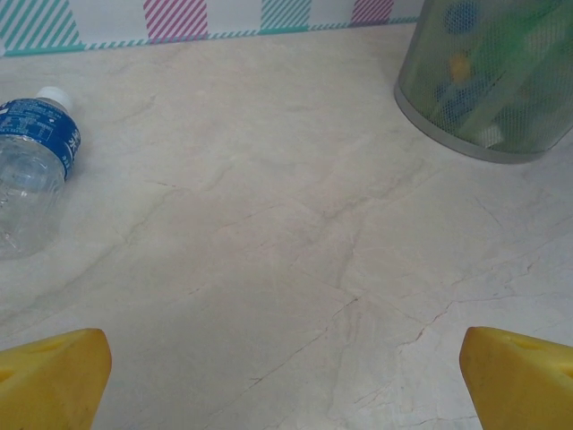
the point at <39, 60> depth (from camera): 0.419 m.
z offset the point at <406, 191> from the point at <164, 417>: 0.148 m.
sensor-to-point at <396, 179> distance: 0.369 m.
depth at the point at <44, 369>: 0.070 m.
